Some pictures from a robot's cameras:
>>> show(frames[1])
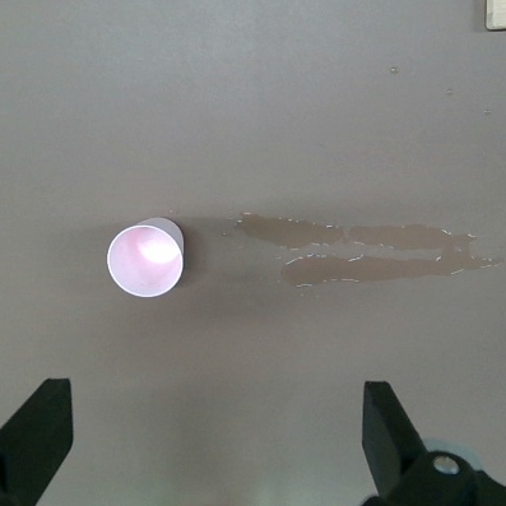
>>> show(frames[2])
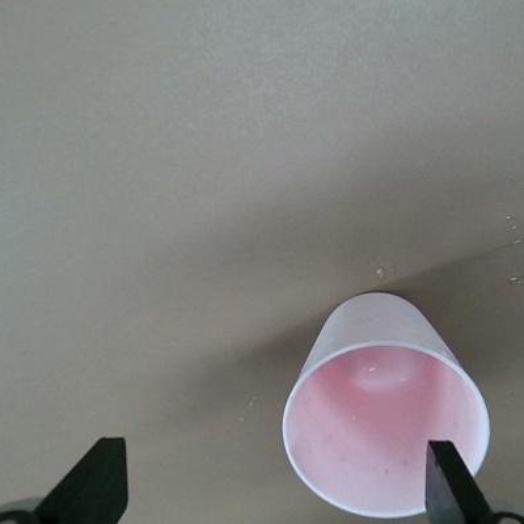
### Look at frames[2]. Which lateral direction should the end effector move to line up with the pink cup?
Right.

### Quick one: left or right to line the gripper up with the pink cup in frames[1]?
Left.

